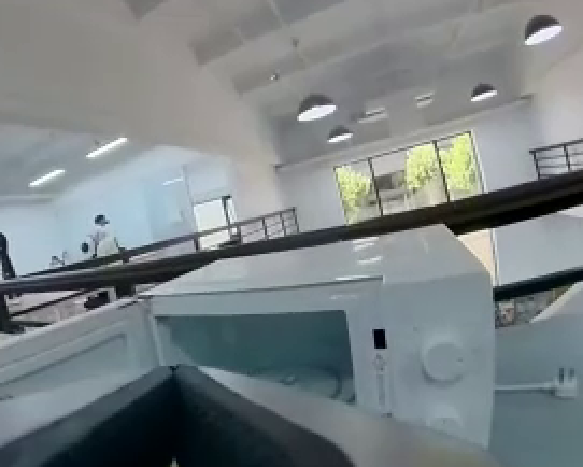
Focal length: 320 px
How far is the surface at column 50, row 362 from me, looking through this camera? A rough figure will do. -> Approx. 0.3 m.
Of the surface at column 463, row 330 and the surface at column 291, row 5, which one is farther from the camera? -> The surface at column 291, row 5.
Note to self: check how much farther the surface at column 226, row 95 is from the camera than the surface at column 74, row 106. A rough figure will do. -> Approx. 2.8 m.
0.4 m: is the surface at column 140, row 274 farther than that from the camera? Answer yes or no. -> Yes.
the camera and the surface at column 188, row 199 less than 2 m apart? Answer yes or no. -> No.
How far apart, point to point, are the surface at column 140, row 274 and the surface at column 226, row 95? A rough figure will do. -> Approx. 4.7 m.
